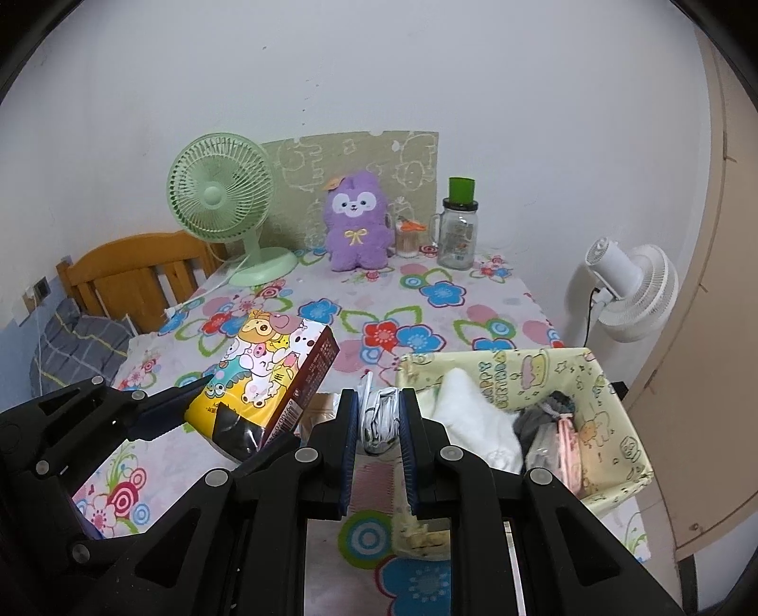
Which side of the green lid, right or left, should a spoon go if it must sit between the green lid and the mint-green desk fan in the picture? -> Left.
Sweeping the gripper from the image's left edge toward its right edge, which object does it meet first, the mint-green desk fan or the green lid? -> The mint-green desk fan.
